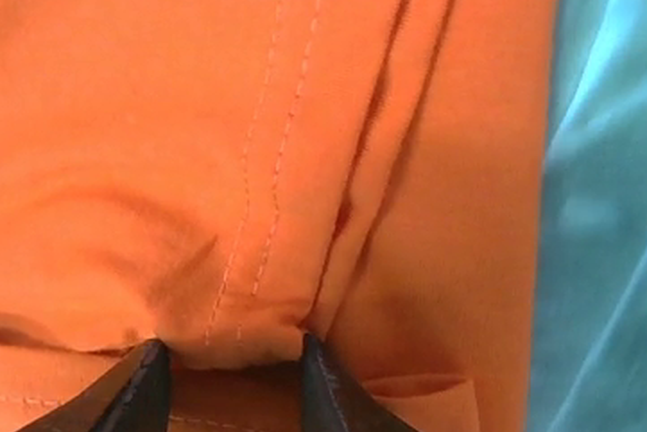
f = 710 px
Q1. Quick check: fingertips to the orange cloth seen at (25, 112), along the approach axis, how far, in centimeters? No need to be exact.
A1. 4 cm

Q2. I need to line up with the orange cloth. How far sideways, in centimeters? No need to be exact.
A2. 4 cm to the left

